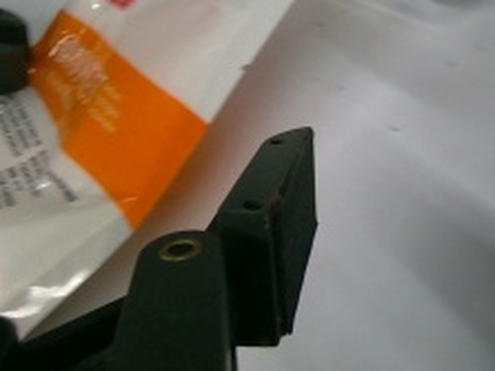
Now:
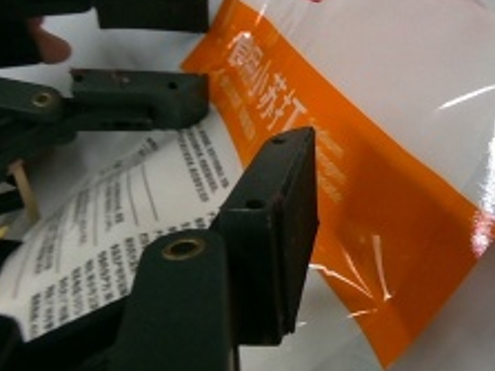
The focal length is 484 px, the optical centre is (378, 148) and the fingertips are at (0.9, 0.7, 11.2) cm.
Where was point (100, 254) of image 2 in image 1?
out of view
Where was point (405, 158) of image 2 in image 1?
[174, 106]
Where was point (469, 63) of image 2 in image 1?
[207, 33]
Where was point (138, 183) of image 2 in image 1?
out of view
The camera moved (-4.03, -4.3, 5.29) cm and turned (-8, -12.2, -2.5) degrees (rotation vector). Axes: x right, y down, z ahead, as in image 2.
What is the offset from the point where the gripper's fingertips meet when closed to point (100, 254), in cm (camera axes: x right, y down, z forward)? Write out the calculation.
Same point in image 1: out of view, so can't triangulate
Depth by eye ≈ 13.3 cm
Right of the camera = (x - centre x) * depth / focal length = (100 - 378) * 13.3 / 484 = -7.6 cm
Down from the camera = (y - centre y) * depth / focal length = (254 - 148) * 13.3 / 484 = 2.9 cm
From the fingertips = (right, down, depth) - fingertips = (-7.6, 2.9, 13.3) - (0.9, 0.7, 11.2) = (-8.5, 2.2, 2.1) cm
Between the fingers? no
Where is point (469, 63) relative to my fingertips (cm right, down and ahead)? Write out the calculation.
Same point in image 1: (207, 33)
Lens distortion: small
Without the rotation = (207, 33) rotated by (8, 12.2, 2.5) degrees = (318, -39)
Parallax in x = 318 - 469 = -151 px
Pixels from centre = 318 - 378 = -60 px
Depth = (focal length * move right - pixels from centre * move ahead) / parallax = (484 * (-4.03) - (-60) * 5.29) / (-151) = (-1950.52 - (-317.4)) / (-151) = -1633.12 / (-151) = 10.8 cm
Right of the camera = (x - centre x) * depth / focal length = (469 - 378) * 10.8 / 484 = 2.0 cm
Down from the camera = (y - centre y) * depth / focal length = (63 - 148) * 10.8 / 484 = -1.9 cm
From the fingertips = (right, down, depth) - fingertips = (2.0, -1.9, 10.8) - (0.9, 0.7, 11.2) = (1.1, -2.6, -0.4) cm
Between the fingers? no
